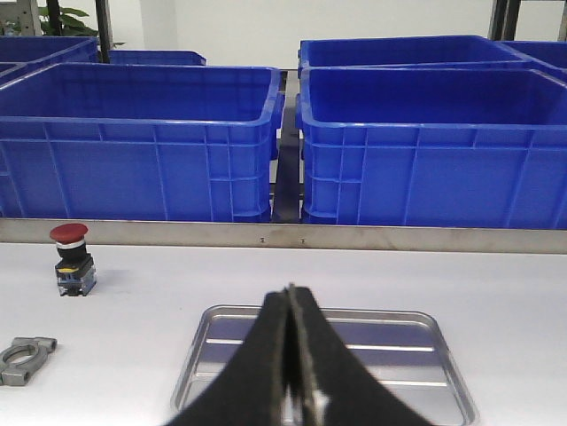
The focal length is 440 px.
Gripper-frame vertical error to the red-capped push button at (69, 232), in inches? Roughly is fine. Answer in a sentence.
For the arm to point straight at the red-capped push button at (69, 232), its up/down shift in gripper coordinates is 5 inches down.
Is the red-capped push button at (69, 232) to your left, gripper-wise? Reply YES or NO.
YES
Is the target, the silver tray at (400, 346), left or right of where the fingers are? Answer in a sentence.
Measured against the claw, the silver tray at (400, 346) lies right.
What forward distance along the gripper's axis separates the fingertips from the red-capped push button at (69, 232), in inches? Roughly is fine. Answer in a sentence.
The axial distance from the jaws to the red-capped push button at (69, 232) is 13 inches.
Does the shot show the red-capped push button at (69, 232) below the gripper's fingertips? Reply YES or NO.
NO.
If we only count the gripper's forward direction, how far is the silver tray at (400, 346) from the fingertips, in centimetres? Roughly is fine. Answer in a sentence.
In the gripper's forward direction, the gap from the tips to the silver tray at (400, 346) measures 24 centimetres.
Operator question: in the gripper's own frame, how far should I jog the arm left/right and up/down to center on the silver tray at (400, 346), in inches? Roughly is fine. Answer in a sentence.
The sideways and vertical offset from the gripper's axis to the silver tray at (400, 346) is 4 inches right and 8 inches down.
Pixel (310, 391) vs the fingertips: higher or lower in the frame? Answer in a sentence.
In the frame, pixel (310, 391) appears lower than the fingertips.
